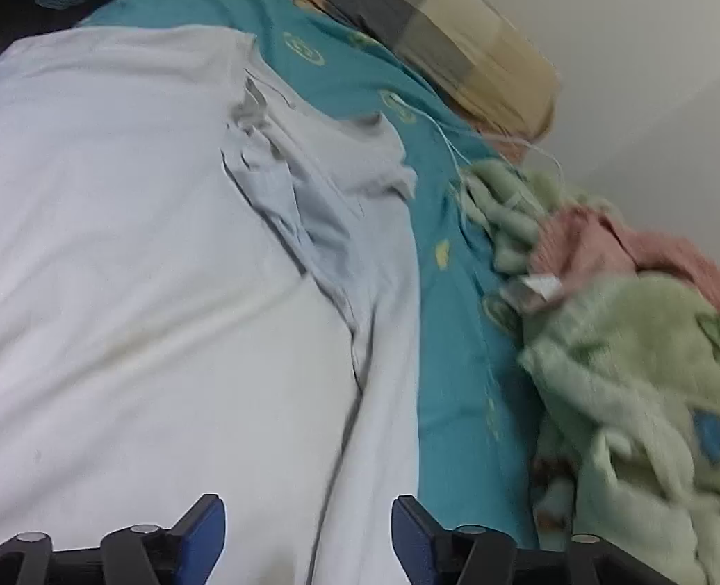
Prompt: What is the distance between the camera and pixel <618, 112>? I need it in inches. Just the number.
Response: 50.1

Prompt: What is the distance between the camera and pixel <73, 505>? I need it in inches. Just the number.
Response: 6.9

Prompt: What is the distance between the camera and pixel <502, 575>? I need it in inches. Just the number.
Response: 3.1

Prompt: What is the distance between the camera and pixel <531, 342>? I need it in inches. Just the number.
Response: 24.0

